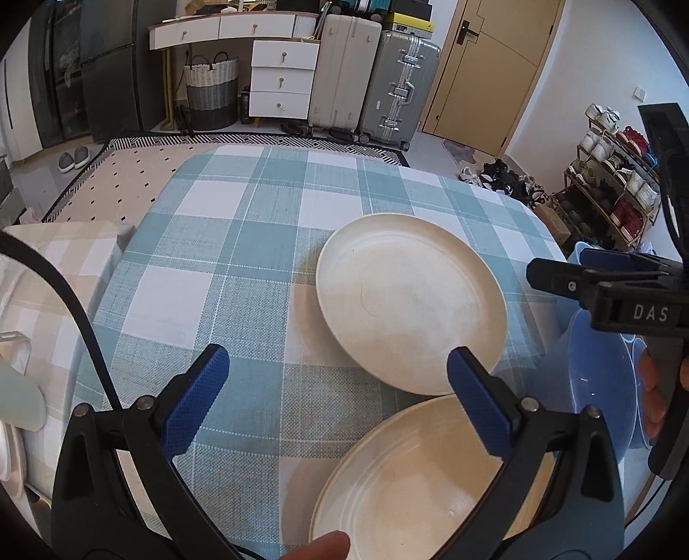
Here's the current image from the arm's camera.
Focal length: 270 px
the surface at (x=350, y=302) range from camera (millimetres): 299
farther from viewpoint the surface at (x=406, y=351) vs the surface at (x=228, y=115): surface at (x=228, y=115)
the surface at (x=406, y=351) to the surface at (x=228, y=115) dist (millimetres): 2184
estimated depth of the surface at (x=352, y=373) (millimetres): 250
true distance the surface at (x=193, y=130) to the surface at (x=352, y=373) (millimetres): 2214
measured depth of the surface at (x=290, y=462) (millimetres): 184
camera range to the surface at (x=350, y=51) (millimetres): 1334
estimated depth of the surface at (x=193, y=130) (millimetres): 1682
